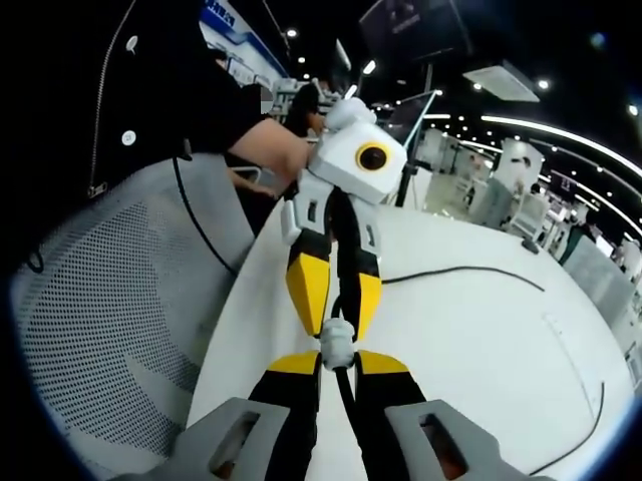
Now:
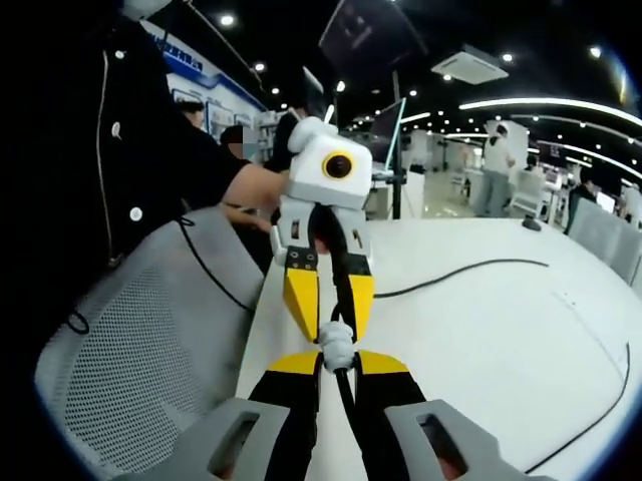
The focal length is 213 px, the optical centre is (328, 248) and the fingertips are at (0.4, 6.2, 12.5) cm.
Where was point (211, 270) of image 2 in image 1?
[199, 220]
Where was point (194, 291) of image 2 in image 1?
[176, 239]
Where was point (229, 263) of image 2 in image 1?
[220, 216]
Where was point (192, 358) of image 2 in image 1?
[163, 312]
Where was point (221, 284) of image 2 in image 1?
[207, 237]
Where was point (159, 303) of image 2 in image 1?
[138, 247]
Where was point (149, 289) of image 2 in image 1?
[129, 229]
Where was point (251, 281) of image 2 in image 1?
[240, 240]
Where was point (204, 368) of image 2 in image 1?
[177, 324]
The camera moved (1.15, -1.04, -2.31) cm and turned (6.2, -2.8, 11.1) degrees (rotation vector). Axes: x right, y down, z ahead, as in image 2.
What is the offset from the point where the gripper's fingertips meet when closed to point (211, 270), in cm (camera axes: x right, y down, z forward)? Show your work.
Match in image 1: (199, 220)
Lens distortion: too large to triangulate
Depth ≈ 27.0 cm
Right of the camera ≈ -16.7 cm
Down from the camera ≈ 3.0 cm
Offset = (right, down, depth) - fingertips = (-16.7, 3.0, 27.0) - (0.4, 6.2, 12.5) = (-17.1, -3.2, 14.5) cm
Is that point where the fingertips would close? no
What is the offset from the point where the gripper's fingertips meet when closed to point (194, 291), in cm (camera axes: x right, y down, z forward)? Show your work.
Match in image 1: (176, 239)
Lens distortion: too large to triangulate
Depth ≈ 22.4 cm
Right of the camera ≈ -16.8 cm
Down from the camera ≈ 5.3 cm
Offset = (right, down, depth) - fingertips = (-16.8, 5.3, 22.4) - (0.4, 6.2, 12.5) = (-17.2, -0.9, 9.9) cm
Is that point where the fingertips would close? no
